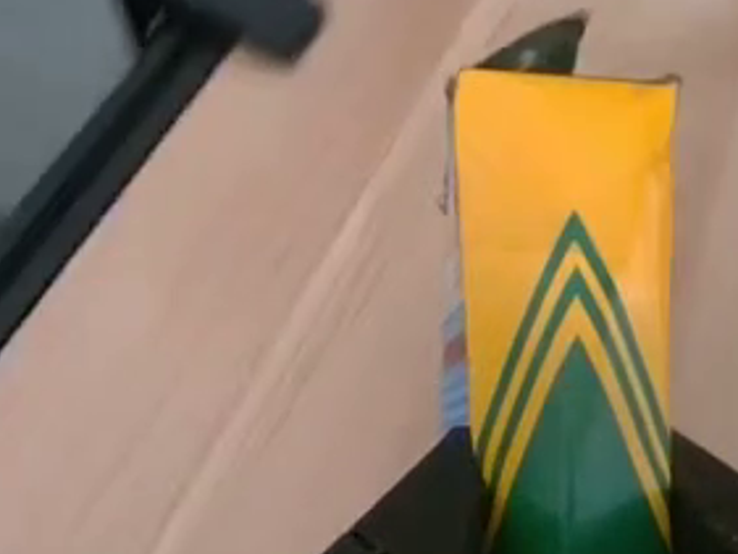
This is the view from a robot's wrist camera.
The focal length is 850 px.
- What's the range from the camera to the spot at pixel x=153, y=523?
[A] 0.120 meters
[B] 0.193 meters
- B
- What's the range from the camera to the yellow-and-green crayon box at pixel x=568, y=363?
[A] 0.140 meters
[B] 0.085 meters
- B
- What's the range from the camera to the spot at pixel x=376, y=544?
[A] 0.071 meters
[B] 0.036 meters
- A
